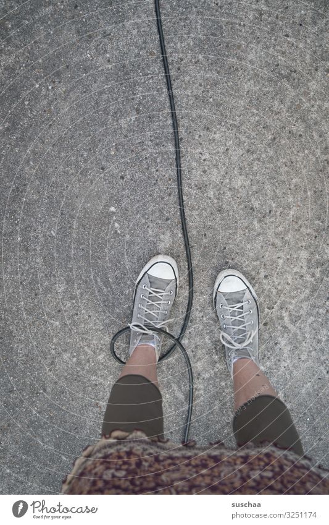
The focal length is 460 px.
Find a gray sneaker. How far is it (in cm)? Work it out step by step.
Position in the image: (237, 315)
Edge pixels: (229, 269), (232, 376)
Size in the image = sqrt((232 - 229)^2 + (376 - 269)^2) = 107 px
Actual size: about 25.0 cm
Depth = focal length * actual size / size in the image = 460 * 25.0 / 107 = 107.5 cm
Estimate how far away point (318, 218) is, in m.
1.077
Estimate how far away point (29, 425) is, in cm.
111.4
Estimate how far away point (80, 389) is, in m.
1.109
